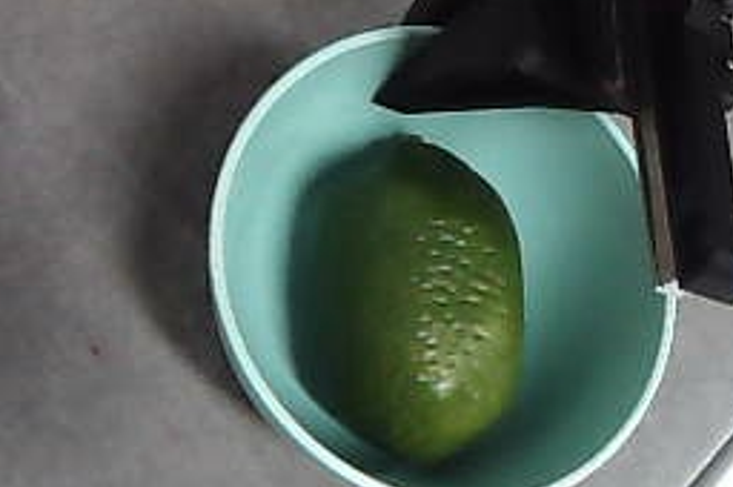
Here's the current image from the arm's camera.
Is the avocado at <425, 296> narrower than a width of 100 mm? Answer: Yes
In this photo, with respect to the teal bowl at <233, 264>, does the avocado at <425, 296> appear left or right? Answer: right
